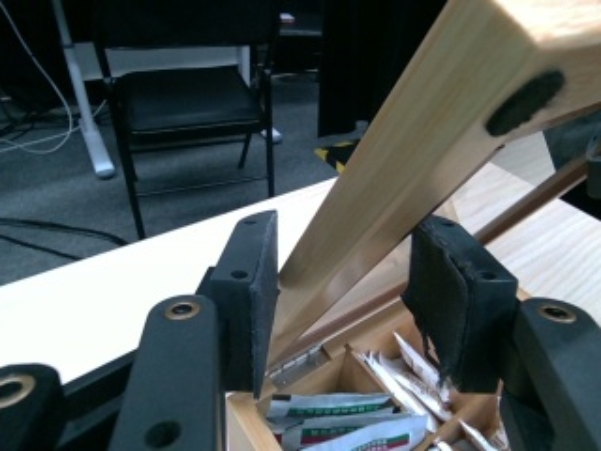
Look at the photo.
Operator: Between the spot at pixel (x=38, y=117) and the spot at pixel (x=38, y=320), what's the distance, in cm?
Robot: 191.8 cm
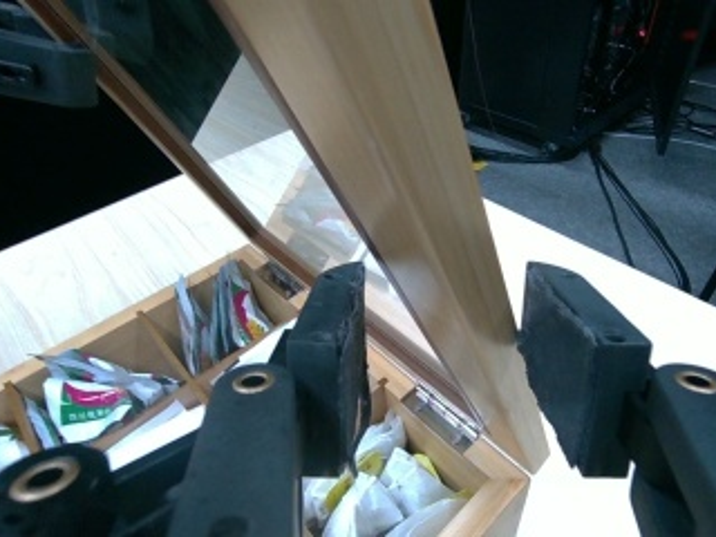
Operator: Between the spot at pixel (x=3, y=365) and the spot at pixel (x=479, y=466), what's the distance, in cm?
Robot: 36.1 cm
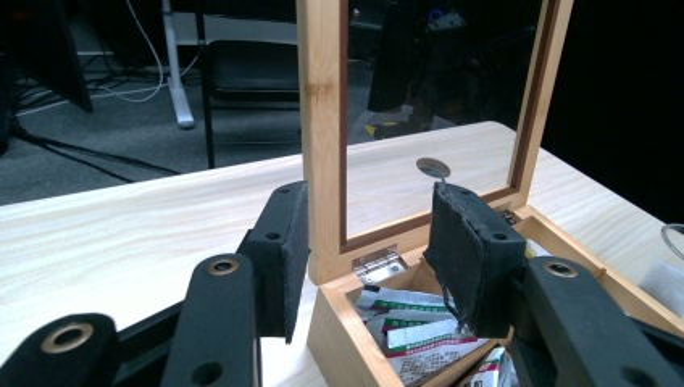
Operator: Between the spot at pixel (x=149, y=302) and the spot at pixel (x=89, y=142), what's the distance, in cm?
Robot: 143.6 cm
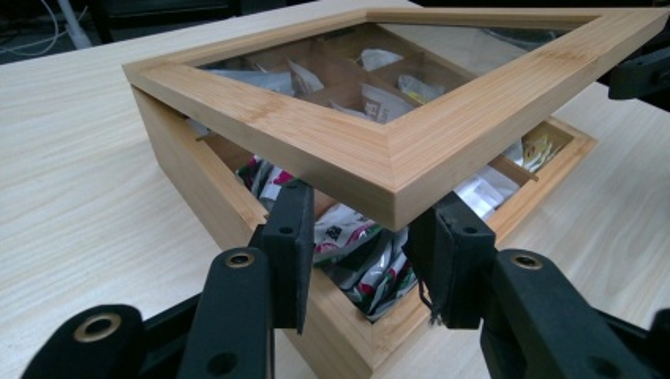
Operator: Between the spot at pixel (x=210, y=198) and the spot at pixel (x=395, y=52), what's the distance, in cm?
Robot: 20.1 cm
